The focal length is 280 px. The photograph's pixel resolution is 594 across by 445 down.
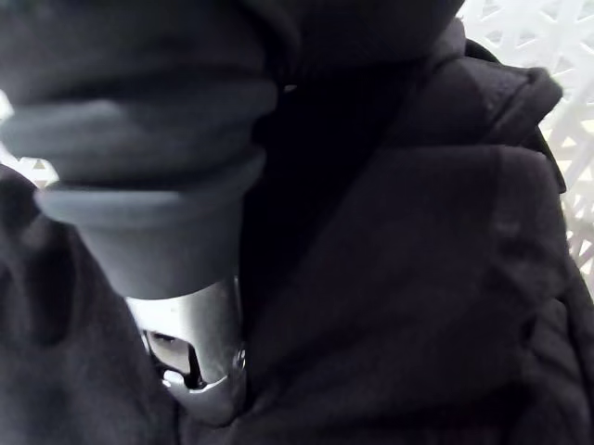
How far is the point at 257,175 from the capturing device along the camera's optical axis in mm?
56

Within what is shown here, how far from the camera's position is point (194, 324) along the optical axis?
6.3cm

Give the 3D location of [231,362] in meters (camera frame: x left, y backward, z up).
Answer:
(0.015, -0.074, -0.035)

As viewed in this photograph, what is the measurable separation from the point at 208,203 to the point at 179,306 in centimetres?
2.4

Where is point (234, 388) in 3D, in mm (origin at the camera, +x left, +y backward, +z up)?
(15, -77, -43)

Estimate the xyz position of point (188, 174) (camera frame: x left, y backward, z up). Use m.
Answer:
(0.018, -0.049, 0.010)

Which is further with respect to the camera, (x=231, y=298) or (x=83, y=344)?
(x=83, y=344)

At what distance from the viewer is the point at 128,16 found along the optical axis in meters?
0.048

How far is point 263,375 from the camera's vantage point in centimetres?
7.9

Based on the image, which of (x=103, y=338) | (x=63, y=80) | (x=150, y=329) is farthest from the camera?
(x=103, y=338)

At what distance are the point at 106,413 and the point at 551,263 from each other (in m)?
0.140

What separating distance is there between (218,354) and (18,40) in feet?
0.249

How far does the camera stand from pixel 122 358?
3.44 inches

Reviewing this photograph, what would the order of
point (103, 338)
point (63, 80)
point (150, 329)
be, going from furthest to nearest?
point (103, 338) > point (150, 329) > point (63, 80)

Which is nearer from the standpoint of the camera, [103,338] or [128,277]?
[128,277]

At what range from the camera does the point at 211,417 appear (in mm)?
81

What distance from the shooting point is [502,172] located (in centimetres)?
7.1

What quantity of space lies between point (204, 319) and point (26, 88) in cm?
5.0

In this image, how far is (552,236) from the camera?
0.073m

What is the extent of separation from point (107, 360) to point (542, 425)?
0.123 metres

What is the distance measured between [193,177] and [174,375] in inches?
2.05

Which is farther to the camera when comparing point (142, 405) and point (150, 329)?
point (142, 405)

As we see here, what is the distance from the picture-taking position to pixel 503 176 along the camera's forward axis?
71 millimetres
